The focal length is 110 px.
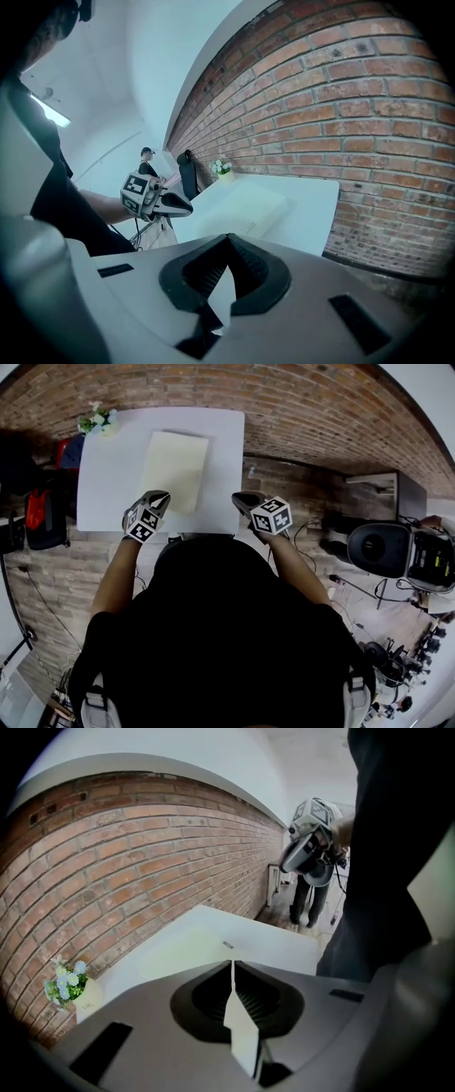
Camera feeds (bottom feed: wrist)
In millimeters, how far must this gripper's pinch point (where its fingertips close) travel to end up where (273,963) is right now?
230

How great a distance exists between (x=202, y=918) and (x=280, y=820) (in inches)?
76.19

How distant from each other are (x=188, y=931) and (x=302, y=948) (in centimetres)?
43.7

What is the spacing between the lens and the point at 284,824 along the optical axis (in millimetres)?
1561

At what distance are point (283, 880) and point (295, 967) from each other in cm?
291.3

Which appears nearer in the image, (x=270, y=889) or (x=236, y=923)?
(x=236, y=923)

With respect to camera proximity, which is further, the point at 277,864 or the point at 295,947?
the point at 277,864

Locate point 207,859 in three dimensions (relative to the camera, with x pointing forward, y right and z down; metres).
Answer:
(0.605, -0.130, -0.308)

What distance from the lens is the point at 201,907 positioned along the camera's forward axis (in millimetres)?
595

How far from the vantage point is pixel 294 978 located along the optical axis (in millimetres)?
61

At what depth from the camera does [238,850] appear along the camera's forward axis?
836 millimetres

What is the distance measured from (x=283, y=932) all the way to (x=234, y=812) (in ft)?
2.963

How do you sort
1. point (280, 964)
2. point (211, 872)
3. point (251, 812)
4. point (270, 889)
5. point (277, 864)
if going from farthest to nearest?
1. point (270, 889)
2. point (277, 864)
3. point (251, 812)
4. point (211, 872)
5. point (280, 964)

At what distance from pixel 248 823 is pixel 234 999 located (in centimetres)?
123.8

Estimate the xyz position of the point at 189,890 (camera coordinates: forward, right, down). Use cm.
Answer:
(56.2, -21.5, -10.4)

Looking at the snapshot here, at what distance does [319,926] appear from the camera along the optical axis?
4.385 ft

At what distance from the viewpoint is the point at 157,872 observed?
1.299 feet

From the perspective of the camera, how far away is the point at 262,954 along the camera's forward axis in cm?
31.1

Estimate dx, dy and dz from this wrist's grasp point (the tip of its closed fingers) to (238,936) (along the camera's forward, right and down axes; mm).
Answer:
(277, 25, 44)

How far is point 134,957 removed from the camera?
12.94 inches

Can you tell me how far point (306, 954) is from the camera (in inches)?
10.97

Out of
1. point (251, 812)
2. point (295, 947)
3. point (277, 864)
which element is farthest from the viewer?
point (277, 864)

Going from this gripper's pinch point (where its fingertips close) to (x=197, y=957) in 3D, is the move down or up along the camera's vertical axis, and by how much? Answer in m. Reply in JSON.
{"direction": "down", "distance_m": 0.103}

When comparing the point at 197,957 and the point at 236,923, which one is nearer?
the point at 197,957

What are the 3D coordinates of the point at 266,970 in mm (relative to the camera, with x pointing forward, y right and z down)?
(79, 31, 50)

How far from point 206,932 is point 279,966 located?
0.293 metres

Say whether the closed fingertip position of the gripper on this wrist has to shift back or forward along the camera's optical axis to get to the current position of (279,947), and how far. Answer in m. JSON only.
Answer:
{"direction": "forward", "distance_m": 0.211}
